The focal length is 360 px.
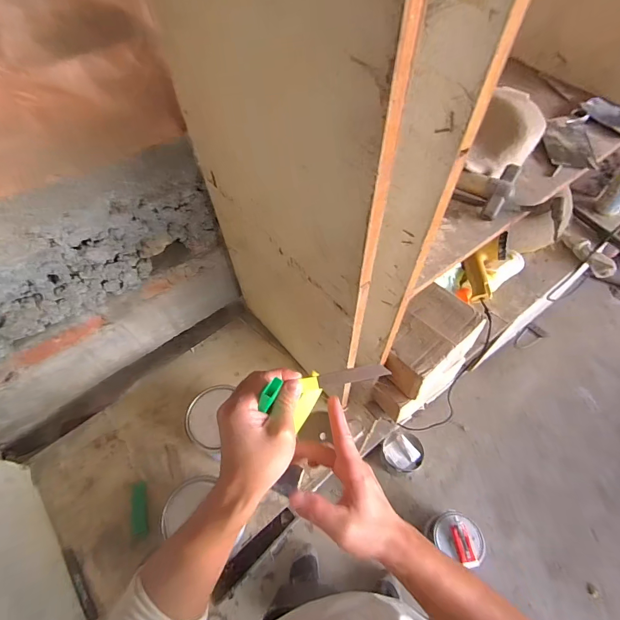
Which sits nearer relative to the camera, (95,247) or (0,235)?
(0,235)

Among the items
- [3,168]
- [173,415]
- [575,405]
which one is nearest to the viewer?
[3,168]

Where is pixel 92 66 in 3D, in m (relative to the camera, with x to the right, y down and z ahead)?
(-0.273, -0.305, 0.463)

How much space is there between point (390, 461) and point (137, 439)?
2.921 feet

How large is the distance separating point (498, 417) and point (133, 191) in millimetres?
1512

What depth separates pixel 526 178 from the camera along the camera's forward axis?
56.4 cm

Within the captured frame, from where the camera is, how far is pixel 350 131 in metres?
0.261

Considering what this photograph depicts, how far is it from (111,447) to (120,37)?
0.725m

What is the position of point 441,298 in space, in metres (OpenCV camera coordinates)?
(0.252, -0.021, 0.686)

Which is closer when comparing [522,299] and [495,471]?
[522,299]

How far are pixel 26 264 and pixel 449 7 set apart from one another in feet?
2.069

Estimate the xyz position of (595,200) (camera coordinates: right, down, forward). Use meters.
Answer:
(0.863, -0.330, 1.095)

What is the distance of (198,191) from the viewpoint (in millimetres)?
662

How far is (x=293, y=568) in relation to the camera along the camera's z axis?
113.5cm

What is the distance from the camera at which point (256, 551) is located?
1069mm

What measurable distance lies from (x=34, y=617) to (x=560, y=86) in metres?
1.252

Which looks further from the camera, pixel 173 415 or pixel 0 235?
pixel 173 415

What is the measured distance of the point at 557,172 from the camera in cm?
56.9

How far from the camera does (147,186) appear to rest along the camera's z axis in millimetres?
600

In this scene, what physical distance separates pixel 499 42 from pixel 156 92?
471 mm

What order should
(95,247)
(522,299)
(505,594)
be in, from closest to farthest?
1. (95,247)
2. (522,299)
3. (505,594)

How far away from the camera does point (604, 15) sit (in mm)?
673

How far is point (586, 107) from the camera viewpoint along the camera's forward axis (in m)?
0.647
